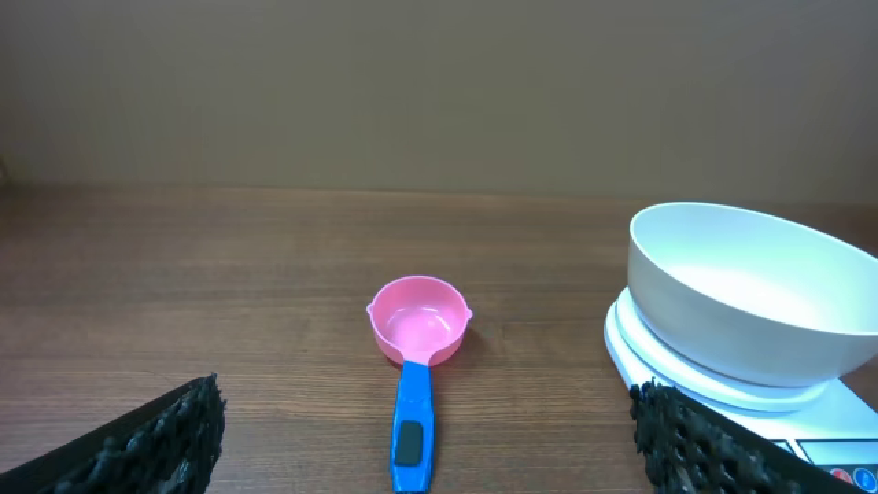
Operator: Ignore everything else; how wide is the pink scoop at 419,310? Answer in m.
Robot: Around 0.075m, I'd say.
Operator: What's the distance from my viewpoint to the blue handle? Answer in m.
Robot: About 0.274m.
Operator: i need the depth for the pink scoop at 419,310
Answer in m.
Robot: About 0.369m.
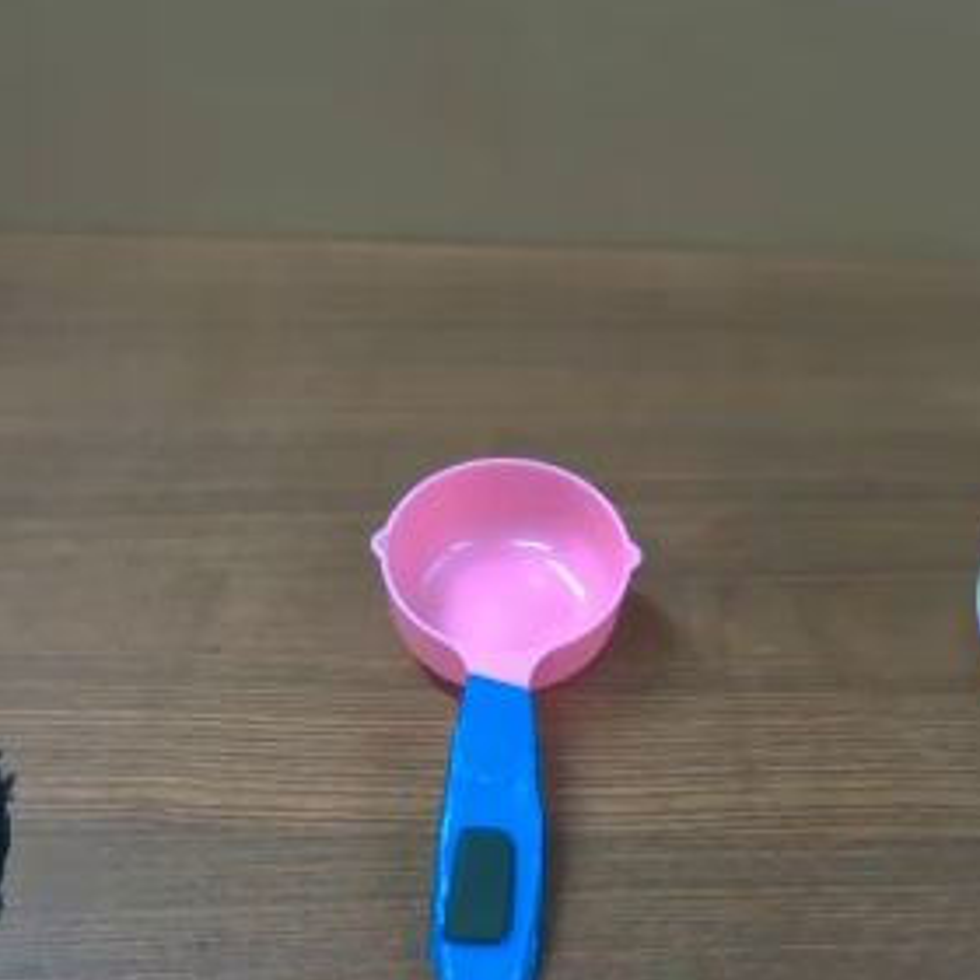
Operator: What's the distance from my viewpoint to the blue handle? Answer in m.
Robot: About 0.273m.
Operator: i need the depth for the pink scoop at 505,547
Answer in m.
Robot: About 0.369m.
